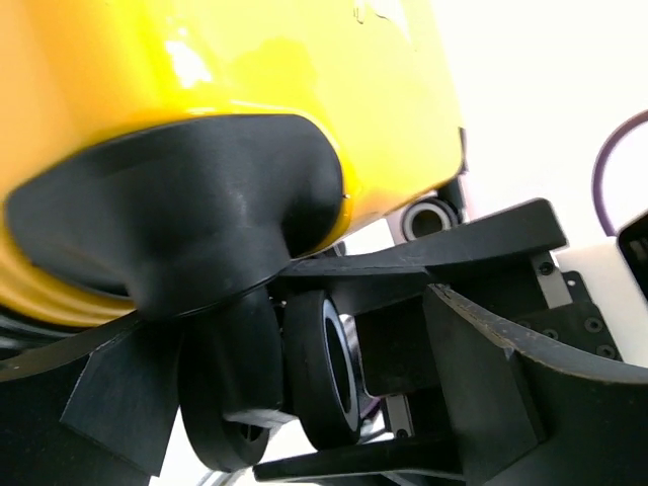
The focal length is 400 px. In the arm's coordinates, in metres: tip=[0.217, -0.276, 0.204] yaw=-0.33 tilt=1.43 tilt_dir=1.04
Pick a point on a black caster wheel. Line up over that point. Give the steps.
Black caster wheel: at (316, 346)
Spot straight below the gripper: (311, 291)
Error right in the picture ≈ -0.014 m
Error up in the picture ≈ -0.024 m
Picture right, in the arm's axes = (cos(yaw), sin(yaw)) = (cos(-0.33), sin(-0.33)) = (0.946, -0.324)
Picture up, in the arm's axes = (-sin(yaw), cos(yaw)) = (0.324, 0.946)
Move = error right × picture right + error up × picture up = -0.014 × (0.946, -0.324) + (-0.024) × (0.324, 0.946) = (-0.021, -0.018) m
Target = tip + move = (0.217, -0.276) + (-0.021, -0.018) = (0.196, -0.294) m
Length of the move = √((-0.021)² + (-0.018)²) = 0.028 m
Lined up already (within 0.02 m)? 0.028 ≥ 0.02, so no
